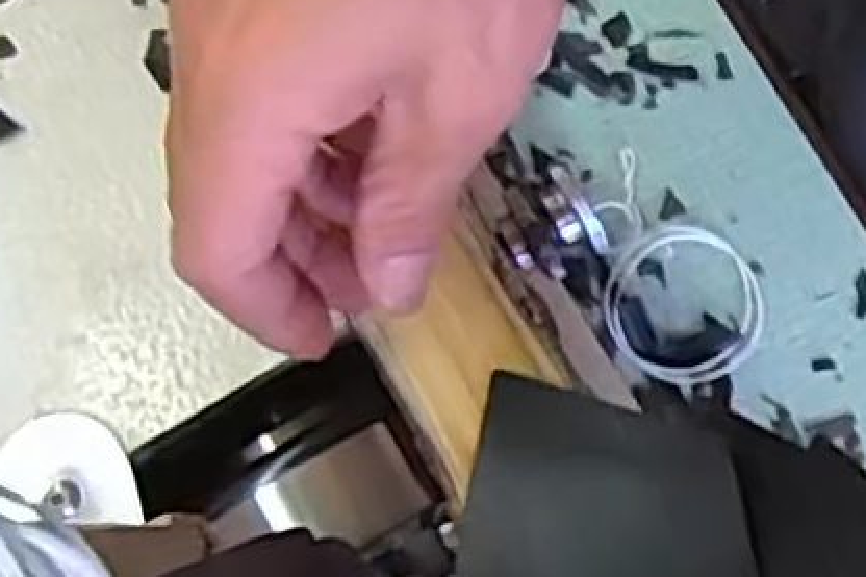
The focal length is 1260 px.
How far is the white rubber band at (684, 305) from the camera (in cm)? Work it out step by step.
Endpoints: (686, 219), (686, 394)
Physical size ≈ 6.5 cm
Size in the image = 394 - 219 = 175 px
Depth = focal length * physical size / size in the image = 1260 * 6.5 / 175 = 46.8 cm
